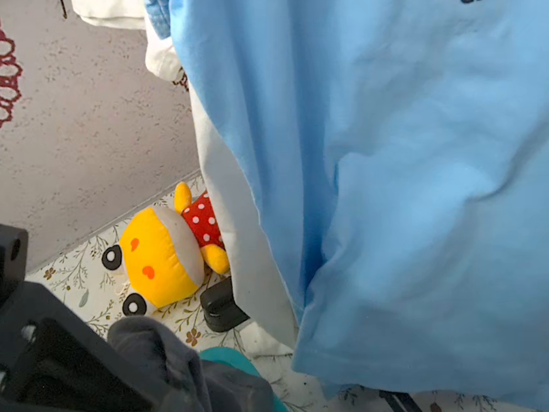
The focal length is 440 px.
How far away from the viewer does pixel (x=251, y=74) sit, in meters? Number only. 0.240
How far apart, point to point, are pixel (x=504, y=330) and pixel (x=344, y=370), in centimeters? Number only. 12.3
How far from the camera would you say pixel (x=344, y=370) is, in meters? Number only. 0.385
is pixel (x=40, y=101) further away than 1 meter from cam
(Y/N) N.
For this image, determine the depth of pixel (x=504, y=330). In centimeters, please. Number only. 36.0
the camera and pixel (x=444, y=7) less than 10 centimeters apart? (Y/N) N.
